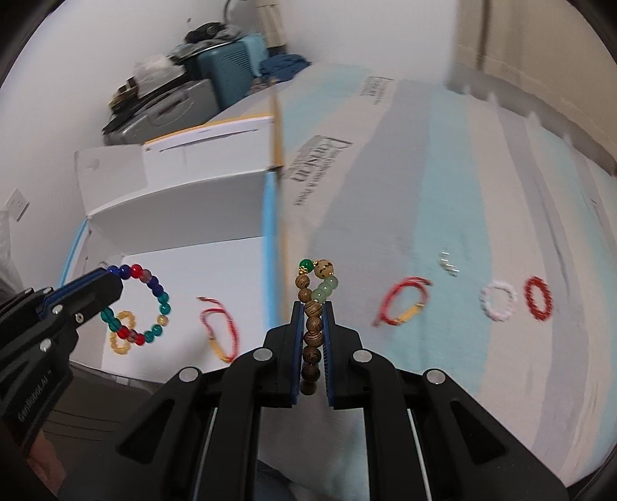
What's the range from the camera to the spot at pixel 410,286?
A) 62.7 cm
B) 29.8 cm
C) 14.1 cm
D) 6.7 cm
B) 29.8 cm
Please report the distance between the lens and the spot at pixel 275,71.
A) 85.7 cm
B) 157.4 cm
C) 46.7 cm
A) 85.7 cm
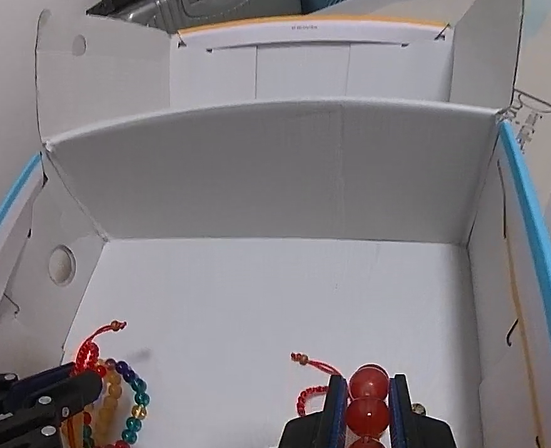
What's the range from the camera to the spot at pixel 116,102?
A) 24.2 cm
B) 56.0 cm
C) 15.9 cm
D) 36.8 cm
D) 36.8 cm
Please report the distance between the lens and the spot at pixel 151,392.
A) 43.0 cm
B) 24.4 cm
B) 24.4 cm
